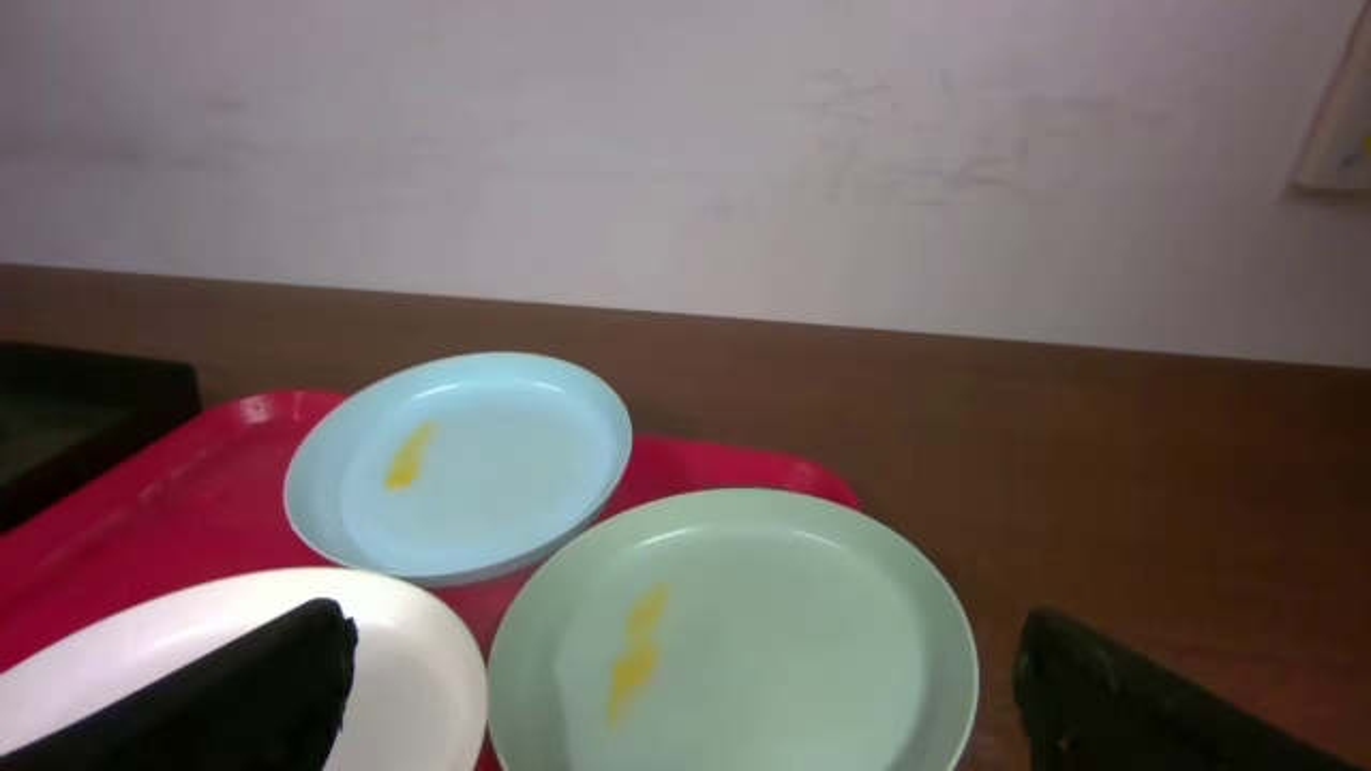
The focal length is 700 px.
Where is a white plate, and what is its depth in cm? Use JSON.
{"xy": [416, 703], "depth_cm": 27.3}
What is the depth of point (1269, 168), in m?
0.510
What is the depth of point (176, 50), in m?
0.612
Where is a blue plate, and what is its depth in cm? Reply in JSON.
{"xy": [455, 472], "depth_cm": 40.1}
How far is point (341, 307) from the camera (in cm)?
65.4
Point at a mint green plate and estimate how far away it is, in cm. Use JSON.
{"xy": [735, 639], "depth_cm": 29.6}
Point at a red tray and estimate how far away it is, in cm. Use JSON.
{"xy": [174, 523], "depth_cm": 37.5}
